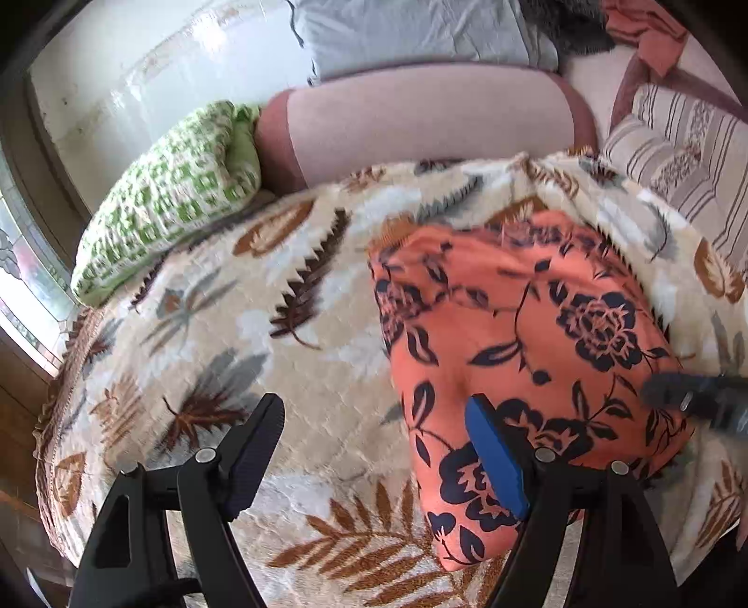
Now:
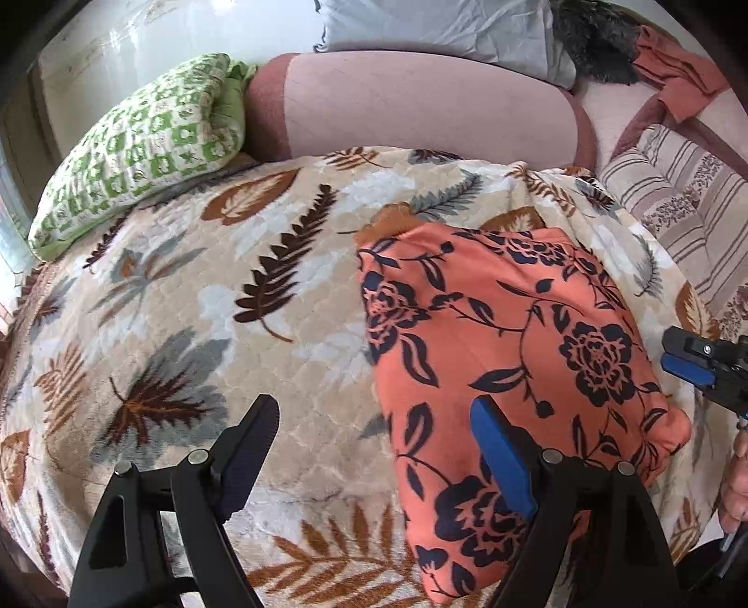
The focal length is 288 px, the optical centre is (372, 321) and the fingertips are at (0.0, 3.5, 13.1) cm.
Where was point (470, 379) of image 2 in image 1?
[468, 357]
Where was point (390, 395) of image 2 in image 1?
[400, 379]
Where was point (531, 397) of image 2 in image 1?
[526, 367]
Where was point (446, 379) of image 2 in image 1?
[445, 358]
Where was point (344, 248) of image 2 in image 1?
[360, 263]
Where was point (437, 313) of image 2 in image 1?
[437, 305]
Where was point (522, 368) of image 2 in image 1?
[517, 342]
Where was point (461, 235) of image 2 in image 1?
[459, 233]
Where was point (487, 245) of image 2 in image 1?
[485, 238]
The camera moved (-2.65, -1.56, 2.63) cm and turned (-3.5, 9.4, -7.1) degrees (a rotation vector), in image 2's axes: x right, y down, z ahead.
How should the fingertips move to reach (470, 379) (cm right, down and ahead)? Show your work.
Same point in image 1: (468, 357)
Lens distortion: small
Corrected for the turn = (468, 357) rotated by (3.5, -9.4, 7.1) degrees = (414, 346)
Shift in x = 414 - 470 = -56 px
Pixels from centre = 414 - 372 = 42 px
Depth = (focal length * move right - pixels from centre * move ahead) / shift = (288 * (-2.65) - 42 * 2.63) / (-56) = (-763.2 - 110.46) / (-56) = -873.66 / (-56) = 15.6 cm
Right of the camera: about 5.6 cm
Down from the camera: about 3.3 cm
From the fingertips = (right, down, depth) - fingertips = (5.6, 3.3, 15.6) - (0.0, 3.5, 13.1) = (5.6, -0.2, 2.5) cm
Between the fingers? no
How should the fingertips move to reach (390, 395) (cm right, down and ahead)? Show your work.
Same point in image 1: (400, 379)
Lens distortion: small
Corrected for the turn = (400, 379) rotated by (3.5, -9.4, 7.1) degrees = (346, 361)
Shift in x = 346 - 390 = -44 px
Pixels from centre = 346 - 372 = -26 px
Depth = (focal length * move right - pixels from centre * move ahead) / shift = (288 * (-2.65) - (-26) * 2.63) / (-44) = (-763.2 - (-68.38)) / (-44) = -694.82 / (-44) = 15.8 cm
Right of the camera = (x - centre x) * depth / focal length = (390 - 372) * 15.8 / 288 = 1.0 cm
Down from the camera = (y - centre y) * depth / focal length = (395 - 321) * 15.8 / 288 = 4.1 cm
From the fingertips = (right, down, depth) - fingertips = (1.0, 4.1, 15.8) - (0.0, 3.5, 13.1) = (1.0, 0.6, 2.7) cm
Between the fingers? no
